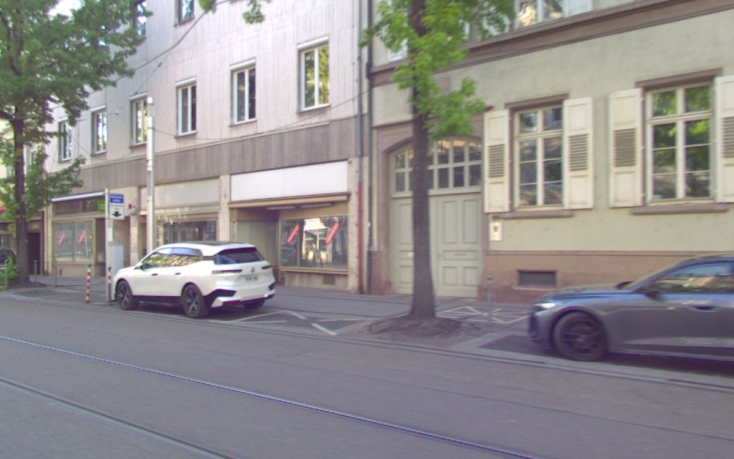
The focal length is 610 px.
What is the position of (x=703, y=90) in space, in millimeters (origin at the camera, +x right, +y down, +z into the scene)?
(7658, -3100, 14578)

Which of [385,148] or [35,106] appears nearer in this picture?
[385,148]

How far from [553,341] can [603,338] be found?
0.69 metres

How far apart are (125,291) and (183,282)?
2.90m

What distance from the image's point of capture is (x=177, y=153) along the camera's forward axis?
22.7m

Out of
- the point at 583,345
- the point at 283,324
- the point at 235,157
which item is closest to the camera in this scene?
the point at 583,345

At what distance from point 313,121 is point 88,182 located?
1398 centimetres

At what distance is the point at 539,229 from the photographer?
14.2 metres

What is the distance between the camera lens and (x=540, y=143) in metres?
16.9

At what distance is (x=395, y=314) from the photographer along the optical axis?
13.6 metres

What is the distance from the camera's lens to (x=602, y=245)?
1334cm

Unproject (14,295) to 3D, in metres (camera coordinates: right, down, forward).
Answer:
(-12.12, 2.22, 20.22)

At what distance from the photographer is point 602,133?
43.9 feet

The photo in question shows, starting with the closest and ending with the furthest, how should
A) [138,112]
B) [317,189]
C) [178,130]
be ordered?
1. [317,189]
2. [178,130]
3. [138,112]

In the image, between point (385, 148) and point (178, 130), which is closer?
point (385, 148)

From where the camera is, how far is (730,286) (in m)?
7.84

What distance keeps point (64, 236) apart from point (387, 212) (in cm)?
1909

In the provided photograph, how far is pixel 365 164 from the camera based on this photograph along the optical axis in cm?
1721

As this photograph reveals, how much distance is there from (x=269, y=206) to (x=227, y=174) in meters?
2.43

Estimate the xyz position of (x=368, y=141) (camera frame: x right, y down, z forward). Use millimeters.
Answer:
(-2, -2366, 17055)

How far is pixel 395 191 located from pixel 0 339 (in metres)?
10.3

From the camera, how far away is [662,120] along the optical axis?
12.9 metres

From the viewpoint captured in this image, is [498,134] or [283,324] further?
[498,134]
